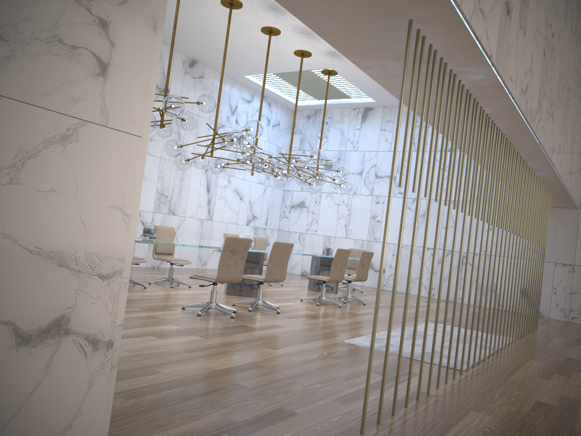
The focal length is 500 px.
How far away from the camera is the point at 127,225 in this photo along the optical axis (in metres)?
1.09

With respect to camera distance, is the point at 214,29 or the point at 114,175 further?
the point at 214,29

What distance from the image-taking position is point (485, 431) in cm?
321

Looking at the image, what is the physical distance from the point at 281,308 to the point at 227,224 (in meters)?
6.29

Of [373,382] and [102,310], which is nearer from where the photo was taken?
[102,310]

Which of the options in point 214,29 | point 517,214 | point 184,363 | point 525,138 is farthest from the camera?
point 214,29

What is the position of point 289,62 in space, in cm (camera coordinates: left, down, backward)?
(3, -352, -1141)

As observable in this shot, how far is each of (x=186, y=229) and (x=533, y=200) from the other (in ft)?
25.8

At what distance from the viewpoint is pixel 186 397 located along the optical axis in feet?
10.3

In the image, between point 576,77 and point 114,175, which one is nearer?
point 114,175

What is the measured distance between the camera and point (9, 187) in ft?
2.86

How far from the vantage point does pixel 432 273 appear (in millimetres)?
3735

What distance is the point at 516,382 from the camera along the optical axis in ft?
15.4

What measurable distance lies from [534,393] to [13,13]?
187 inches

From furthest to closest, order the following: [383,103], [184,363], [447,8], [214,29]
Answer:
[383,103], [214,29], [184,363], [447,8]

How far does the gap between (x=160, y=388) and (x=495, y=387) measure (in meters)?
2.89

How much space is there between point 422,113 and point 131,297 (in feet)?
16.2

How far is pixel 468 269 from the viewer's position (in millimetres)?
12310

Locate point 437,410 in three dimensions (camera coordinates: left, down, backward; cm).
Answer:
(-103, 135, -354)

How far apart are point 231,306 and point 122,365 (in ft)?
11.4

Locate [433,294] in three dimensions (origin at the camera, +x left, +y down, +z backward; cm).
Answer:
(-361, 193, -1272)

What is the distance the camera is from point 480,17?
10.7 ft

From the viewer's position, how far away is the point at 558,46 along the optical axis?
6.24 m
